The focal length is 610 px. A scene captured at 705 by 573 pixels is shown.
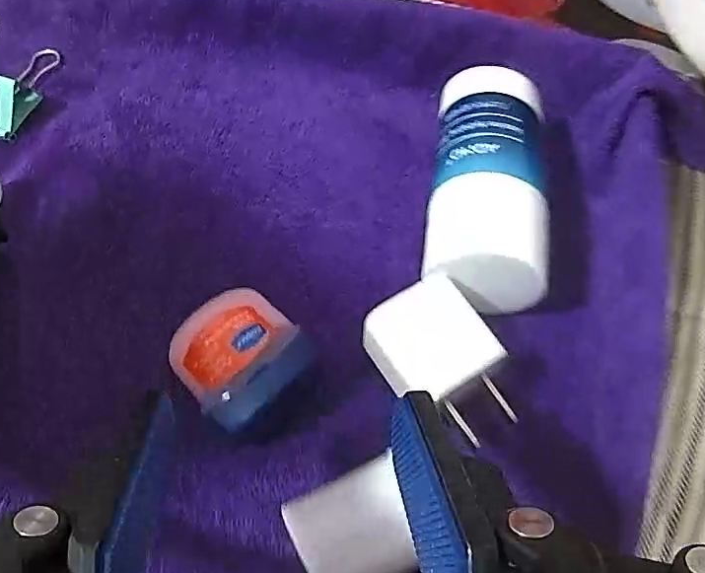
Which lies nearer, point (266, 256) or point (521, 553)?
point (521, 553)

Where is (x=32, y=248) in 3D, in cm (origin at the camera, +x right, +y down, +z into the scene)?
(-11.5, -1.3, 19.6)

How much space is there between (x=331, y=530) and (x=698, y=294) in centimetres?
15.1

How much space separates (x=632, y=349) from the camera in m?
0.150

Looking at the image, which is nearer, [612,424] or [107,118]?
[612,424]

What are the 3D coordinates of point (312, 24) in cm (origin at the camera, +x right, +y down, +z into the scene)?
(-1.4, -10.2, 22.0)

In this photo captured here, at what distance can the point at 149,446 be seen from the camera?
0.312 feet

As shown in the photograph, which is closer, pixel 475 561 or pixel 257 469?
pixel 475 561

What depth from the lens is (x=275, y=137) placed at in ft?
0.716

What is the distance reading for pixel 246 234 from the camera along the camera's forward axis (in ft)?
0.650

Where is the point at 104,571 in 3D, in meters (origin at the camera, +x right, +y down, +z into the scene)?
(-0.031, 0.038, 0.068)

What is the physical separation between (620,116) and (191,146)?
156 millimetres

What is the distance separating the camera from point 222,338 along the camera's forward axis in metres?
0.159

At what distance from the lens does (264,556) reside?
5.84 inches

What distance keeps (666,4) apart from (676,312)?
10.2 cm

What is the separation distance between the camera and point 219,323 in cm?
16.1

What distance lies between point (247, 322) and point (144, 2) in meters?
0.159

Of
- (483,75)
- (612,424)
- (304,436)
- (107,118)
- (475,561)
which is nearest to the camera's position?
(475,561)

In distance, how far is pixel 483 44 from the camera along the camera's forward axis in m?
0.206

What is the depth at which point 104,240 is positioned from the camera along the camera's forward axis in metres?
0.197

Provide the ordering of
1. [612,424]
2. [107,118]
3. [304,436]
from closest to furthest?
[612,424], [304,436], [107,118]

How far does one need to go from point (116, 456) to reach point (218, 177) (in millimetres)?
137
